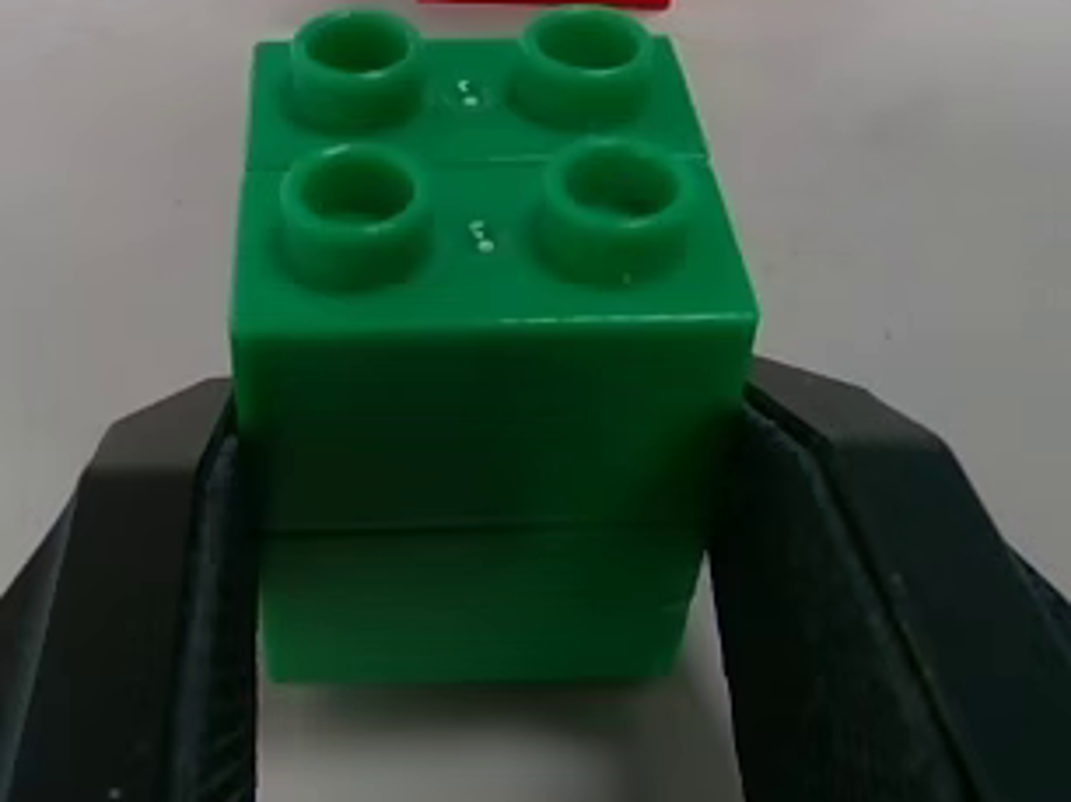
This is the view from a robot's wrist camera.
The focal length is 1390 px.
The true width of the small green studded plastic cube at pixel <495, 302> is thirty millimetres.
